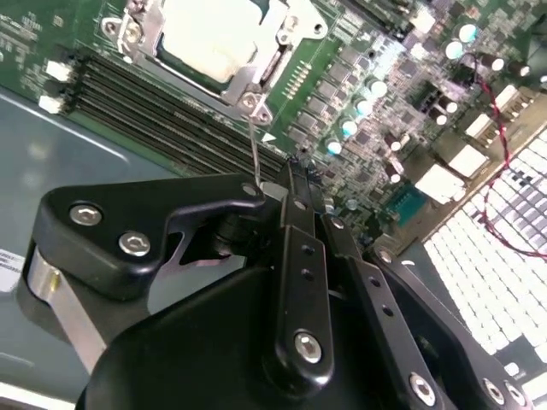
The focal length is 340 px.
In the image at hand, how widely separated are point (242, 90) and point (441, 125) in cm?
11.9

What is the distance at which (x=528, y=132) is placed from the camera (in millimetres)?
169

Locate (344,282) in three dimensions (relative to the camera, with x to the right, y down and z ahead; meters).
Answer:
(0.020, 0.022, 0.095)

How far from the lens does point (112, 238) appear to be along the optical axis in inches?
2.73

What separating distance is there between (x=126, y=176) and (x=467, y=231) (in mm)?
193

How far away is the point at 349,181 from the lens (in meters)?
0.223

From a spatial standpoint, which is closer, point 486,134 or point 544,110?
point 544,110

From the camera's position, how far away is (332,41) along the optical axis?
17.9 centimetres

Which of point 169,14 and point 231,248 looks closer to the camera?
point 231,248

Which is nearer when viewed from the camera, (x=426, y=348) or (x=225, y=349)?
(x=225, y=349)

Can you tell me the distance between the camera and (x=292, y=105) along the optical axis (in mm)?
197

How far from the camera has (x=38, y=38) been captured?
18.1 centimetres

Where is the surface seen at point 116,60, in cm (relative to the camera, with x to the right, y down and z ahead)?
(-8.6, -7.9, 18.6)

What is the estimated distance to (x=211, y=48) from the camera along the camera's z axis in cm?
17.5

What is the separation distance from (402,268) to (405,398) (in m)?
0.058

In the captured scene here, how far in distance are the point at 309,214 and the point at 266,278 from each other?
3.7 centimetres

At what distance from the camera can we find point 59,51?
0.170m

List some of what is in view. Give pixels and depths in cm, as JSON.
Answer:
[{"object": "board", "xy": [360, 103], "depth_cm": 18.8}]
